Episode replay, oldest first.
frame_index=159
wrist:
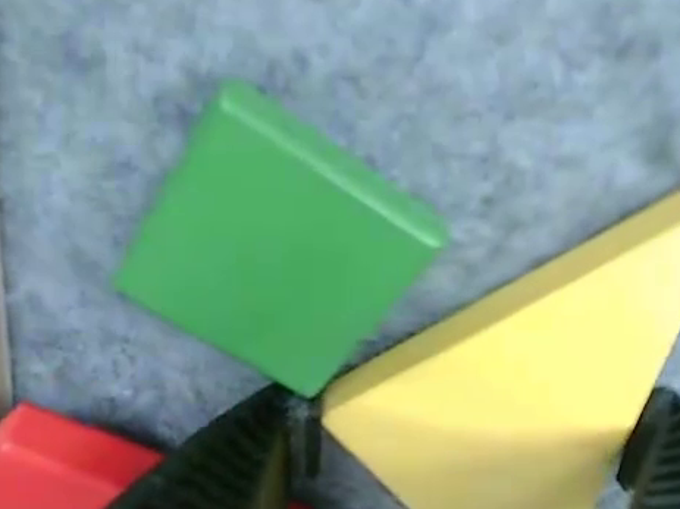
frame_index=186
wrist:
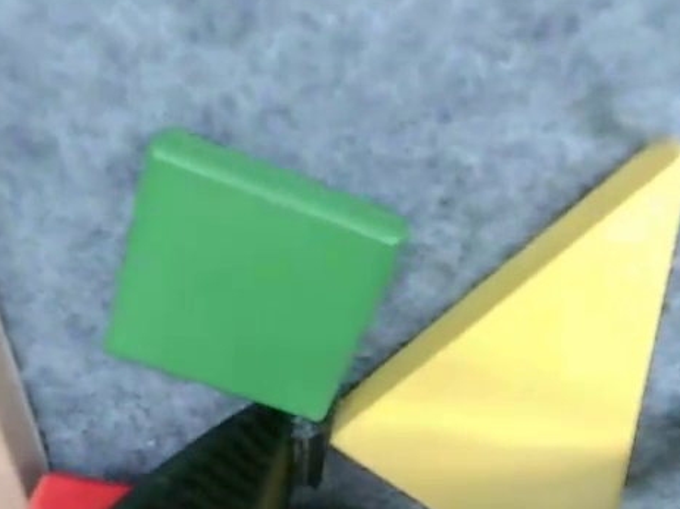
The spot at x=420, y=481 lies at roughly 10.9 cm from the camera.
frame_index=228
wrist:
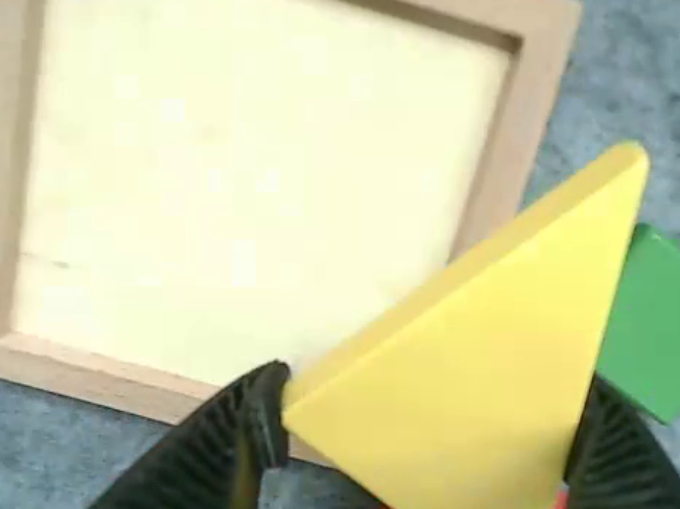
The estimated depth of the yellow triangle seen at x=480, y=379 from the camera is 10.4 cm.
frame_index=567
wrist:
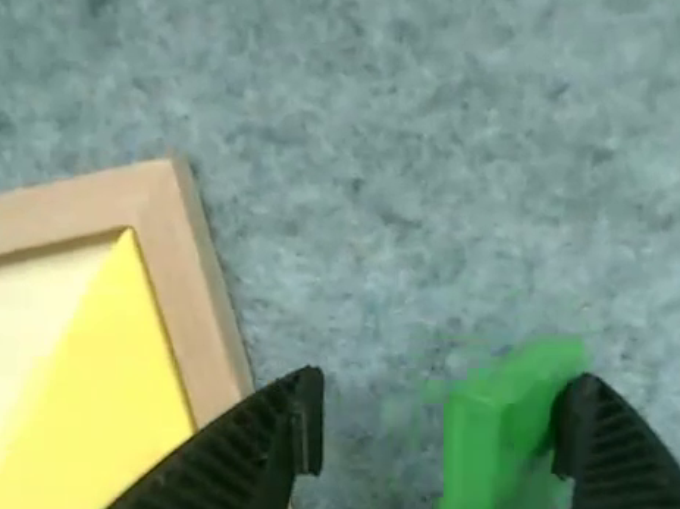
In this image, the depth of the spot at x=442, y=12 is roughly 10.9 cm.
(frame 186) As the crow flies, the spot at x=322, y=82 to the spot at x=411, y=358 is 4.3 cm.
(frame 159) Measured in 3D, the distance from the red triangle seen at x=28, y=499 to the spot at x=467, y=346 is 7.2 cm.
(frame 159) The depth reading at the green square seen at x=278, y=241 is 8.8 cm.
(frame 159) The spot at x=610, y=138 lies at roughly 8.8 cm from the camera.
